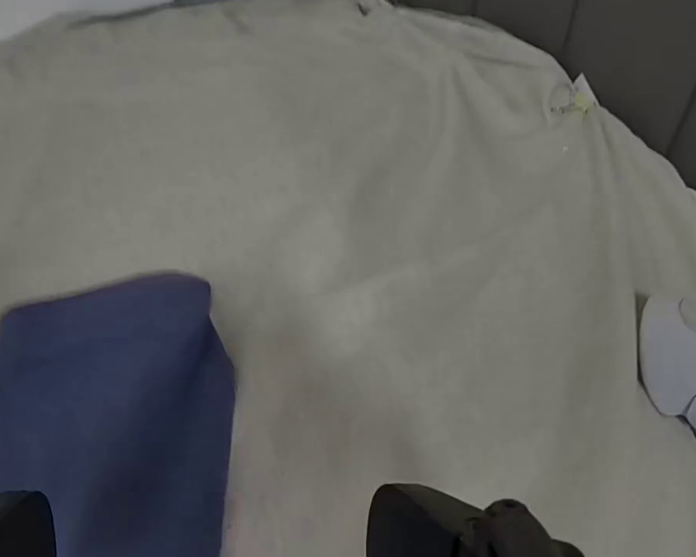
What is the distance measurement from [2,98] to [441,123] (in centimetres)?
43.2

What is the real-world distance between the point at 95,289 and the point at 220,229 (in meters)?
0.07

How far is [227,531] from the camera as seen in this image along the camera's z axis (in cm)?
13.7

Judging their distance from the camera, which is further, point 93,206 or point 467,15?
point 467,15

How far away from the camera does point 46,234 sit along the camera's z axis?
212 millimetres

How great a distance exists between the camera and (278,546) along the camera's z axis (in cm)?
13.8

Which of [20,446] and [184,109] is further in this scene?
[184,109]

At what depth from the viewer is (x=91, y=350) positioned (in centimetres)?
17.9

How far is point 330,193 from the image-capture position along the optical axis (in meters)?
0.26

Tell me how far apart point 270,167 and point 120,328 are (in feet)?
0.47

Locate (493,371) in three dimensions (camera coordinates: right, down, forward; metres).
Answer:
(0.068, 0.041, 0.197)

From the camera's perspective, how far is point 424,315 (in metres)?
0.21

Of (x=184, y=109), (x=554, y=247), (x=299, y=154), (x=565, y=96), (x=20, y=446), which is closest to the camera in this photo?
(x=20, y=446)

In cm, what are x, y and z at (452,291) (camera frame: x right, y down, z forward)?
(5.3, 0.6, 22.2)

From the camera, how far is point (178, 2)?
66.1 centimetres

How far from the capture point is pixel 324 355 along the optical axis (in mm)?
190

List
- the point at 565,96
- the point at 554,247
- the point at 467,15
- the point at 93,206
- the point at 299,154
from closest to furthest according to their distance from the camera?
the point at 93,206
the point at 554,247
the point at 299,154
the point at 565,96
the point at 467,15

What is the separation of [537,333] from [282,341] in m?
0.13

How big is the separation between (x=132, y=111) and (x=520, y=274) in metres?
0.31

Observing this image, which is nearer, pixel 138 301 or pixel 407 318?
pixel 138 301

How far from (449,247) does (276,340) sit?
0.11 m

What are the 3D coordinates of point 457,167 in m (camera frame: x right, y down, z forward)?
(0.076, -0.073, 0.292)

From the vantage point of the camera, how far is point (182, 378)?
16.7 centimetres
